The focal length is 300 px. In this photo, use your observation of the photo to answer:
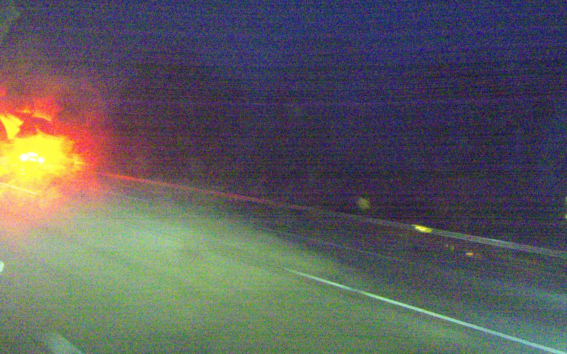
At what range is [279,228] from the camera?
11073 millimetres

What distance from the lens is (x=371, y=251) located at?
868 cm

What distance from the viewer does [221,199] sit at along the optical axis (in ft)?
83.5

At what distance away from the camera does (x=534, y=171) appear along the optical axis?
32.8m

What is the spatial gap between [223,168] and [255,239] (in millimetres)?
29533

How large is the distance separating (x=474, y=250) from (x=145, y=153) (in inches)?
2025

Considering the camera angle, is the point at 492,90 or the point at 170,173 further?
the point at 170,173

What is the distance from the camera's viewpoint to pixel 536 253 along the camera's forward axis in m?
14.3

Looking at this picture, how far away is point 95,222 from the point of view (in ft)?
26.0

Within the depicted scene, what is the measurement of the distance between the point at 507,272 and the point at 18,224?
1304 centimetres

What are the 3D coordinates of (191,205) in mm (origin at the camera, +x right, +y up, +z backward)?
(-4968, -1497, -16246)

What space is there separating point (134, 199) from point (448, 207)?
24356 millimetres

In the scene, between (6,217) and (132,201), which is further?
(132,201)

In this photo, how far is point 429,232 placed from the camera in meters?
16.9

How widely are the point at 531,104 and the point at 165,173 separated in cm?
5183

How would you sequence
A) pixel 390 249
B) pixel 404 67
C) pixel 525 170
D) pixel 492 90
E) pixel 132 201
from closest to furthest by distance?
pixel 404 67 < pixel 492 90 < pixel 390 249 < pixel 132 201 < pixel 525 170

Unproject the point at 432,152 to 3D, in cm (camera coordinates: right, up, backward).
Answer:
(2116, 339, -4267)

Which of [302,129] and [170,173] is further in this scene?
[170,173]

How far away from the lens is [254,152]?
33496 mm

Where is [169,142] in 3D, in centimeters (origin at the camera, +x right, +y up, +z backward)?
(-1845, 532, -4927)

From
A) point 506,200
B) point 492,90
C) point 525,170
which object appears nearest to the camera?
point 492,90

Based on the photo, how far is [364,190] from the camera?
27048 mm

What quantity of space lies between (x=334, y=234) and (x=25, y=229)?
9.27m
